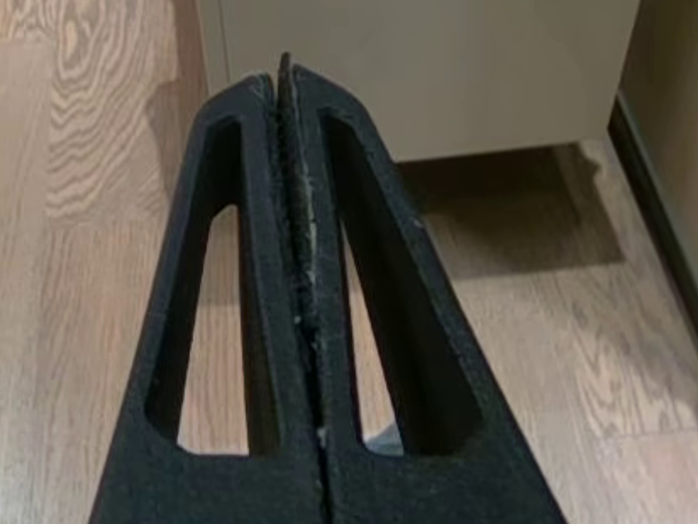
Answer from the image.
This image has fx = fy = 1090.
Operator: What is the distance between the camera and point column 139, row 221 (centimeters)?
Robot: ~117.1cm.
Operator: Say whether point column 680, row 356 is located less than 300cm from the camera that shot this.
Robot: Yep.
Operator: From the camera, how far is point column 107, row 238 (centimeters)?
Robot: ~115.7cm.
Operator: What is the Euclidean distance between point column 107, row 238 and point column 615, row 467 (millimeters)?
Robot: ~548mm.
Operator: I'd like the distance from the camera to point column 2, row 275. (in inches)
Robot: ~44.3in.
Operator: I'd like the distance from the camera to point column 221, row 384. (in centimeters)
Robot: ~106.0cm.
